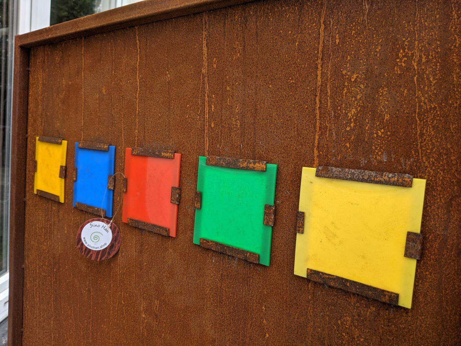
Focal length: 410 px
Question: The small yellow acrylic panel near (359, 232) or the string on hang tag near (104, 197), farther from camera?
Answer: string on hang tag

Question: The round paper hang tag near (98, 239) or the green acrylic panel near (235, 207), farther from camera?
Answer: round paper hang tag

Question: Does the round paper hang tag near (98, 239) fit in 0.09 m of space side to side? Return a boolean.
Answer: True

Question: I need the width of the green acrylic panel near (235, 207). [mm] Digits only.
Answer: 85

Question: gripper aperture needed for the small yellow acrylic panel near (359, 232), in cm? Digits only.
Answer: 10.6

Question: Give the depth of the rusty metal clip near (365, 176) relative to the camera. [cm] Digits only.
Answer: 33.6

